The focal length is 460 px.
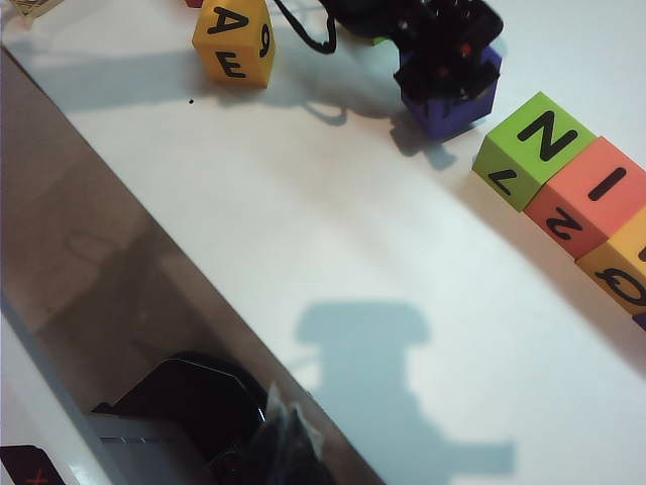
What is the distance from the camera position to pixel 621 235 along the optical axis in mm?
282

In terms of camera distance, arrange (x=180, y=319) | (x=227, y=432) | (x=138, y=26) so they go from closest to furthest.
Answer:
(x=138, y=26)
(x=227, y=432)
(x=180, y=319)

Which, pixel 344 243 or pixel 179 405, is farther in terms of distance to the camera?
pixel 179 405

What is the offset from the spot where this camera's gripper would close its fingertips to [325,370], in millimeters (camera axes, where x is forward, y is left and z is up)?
(227, -7, -54)

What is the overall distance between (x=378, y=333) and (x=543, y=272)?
12.6cm

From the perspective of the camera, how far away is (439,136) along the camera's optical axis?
36.5 cm

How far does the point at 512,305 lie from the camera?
1.064 ft

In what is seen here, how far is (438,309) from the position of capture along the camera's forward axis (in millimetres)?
329

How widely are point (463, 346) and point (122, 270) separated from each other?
101.6 centimetres

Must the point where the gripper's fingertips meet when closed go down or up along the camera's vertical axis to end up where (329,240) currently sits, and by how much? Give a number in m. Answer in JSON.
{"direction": "up", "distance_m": 0.037}

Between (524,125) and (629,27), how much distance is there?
6.80 inches

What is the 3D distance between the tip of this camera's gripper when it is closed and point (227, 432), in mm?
894

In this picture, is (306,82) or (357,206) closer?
(357,206)

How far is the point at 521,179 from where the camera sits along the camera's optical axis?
313 mm

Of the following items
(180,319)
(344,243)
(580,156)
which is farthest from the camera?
(180,319)

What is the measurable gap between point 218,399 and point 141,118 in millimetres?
672

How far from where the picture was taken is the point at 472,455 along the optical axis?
0.297 m

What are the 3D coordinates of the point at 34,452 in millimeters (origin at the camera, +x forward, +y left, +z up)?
(325, 209, -150)

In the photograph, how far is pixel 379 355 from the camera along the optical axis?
323 millimetres

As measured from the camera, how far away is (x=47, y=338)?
3.625 feet

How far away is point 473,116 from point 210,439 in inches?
31.66

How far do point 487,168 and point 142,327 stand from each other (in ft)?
3.163

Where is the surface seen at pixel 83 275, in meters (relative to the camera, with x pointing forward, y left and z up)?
(1.145, 0.609, -0.085)

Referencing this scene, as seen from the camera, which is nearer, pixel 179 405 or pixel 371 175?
pixel 371 175

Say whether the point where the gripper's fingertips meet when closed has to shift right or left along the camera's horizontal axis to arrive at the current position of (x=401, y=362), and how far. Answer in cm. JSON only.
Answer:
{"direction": "right", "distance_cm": 5.9}

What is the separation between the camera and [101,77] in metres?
0.424

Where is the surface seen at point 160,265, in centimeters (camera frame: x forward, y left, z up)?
(112.8, 41.1, -5.9)
